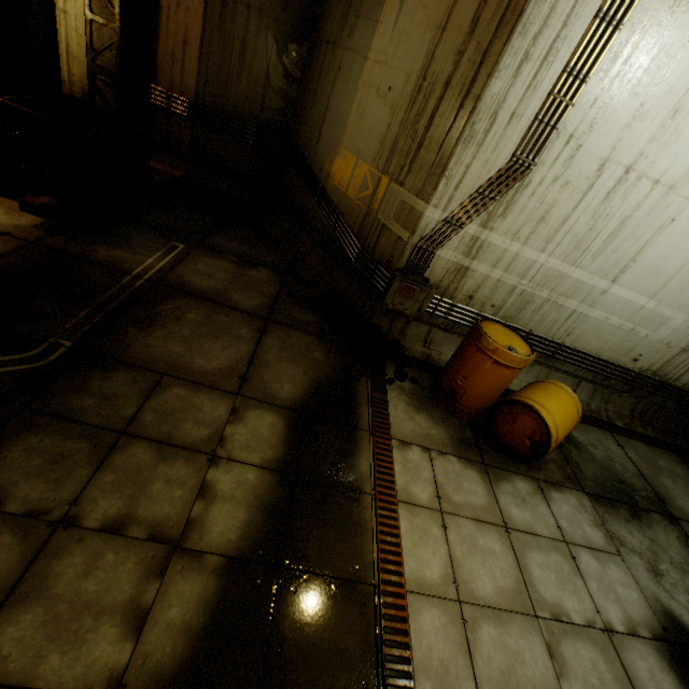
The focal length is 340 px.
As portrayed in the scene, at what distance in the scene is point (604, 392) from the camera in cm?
625

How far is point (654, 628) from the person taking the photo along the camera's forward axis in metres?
3.27

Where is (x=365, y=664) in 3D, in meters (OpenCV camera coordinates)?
(0.14, 2.11, 2.27)

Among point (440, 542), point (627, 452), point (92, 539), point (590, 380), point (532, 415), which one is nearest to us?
point (92, 539)

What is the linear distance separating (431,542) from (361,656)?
110cm

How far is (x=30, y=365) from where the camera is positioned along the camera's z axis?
119 inches

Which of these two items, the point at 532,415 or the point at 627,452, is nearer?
the point at 532,415

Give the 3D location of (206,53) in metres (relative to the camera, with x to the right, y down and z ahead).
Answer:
(-2.55, -5.37, 6.36)

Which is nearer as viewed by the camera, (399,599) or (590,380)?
(399,599)

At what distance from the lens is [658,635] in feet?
10.6

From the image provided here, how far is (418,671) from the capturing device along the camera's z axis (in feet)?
7.70

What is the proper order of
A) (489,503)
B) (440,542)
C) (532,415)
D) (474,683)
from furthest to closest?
(532,415) → (489,503) → (440,542) → (474,683)

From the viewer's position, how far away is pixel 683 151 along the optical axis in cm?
405

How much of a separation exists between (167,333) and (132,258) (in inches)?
64.5

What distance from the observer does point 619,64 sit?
3613 millimetres

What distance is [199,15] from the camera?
6059 millimetres

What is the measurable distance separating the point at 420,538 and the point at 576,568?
69.5 inches

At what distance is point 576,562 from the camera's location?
11.6 ft

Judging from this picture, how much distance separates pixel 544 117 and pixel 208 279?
469 cm

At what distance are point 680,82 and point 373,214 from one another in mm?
3638

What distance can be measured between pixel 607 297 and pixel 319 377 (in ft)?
14.8

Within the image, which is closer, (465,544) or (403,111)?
(465,544)

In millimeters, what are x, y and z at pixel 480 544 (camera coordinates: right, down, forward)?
(1299, 1905, 3287)
